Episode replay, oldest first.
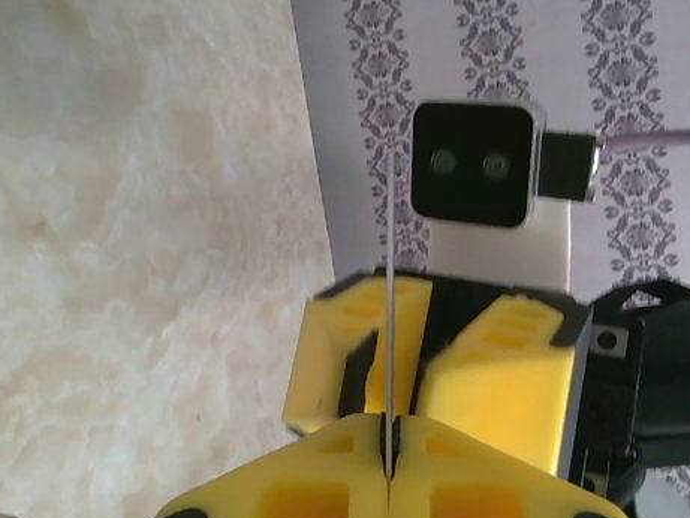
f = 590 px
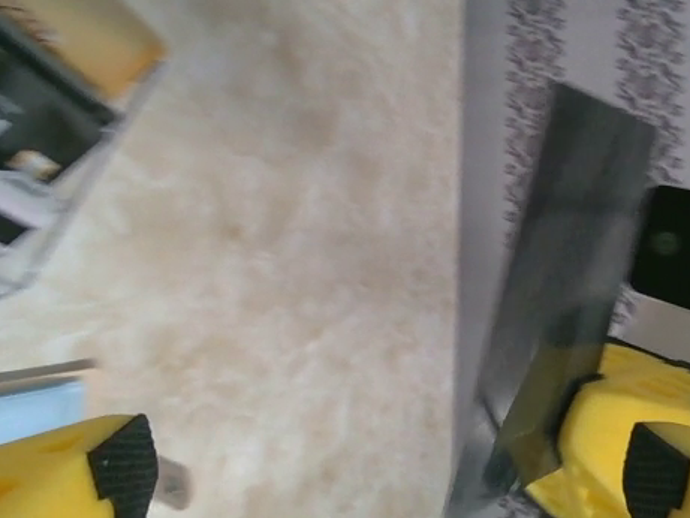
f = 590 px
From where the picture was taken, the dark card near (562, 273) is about 0.12 m away.
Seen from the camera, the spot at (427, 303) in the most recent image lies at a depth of 0.62 m.
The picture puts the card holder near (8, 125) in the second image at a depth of 0.20 m.
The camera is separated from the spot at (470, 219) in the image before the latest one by 0.20 m.
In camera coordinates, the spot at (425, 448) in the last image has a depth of 0.63 m.
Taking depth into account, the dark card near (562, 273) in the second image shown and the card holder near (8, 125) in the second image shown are 0.18 m apart.
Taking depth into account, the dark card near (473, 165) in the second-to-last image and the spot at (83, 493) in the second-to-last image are 0.28 m apart.
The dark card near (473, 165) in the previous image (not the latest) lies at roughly 0.19 m from the camera.
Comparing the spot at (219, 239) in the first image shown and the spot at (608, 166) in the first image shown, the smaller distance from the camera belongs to the spot at (219, 239) in the first image shown.
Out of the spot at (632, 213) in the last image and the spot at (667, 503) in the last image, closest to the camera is the spot at (667, 503) in the last image.
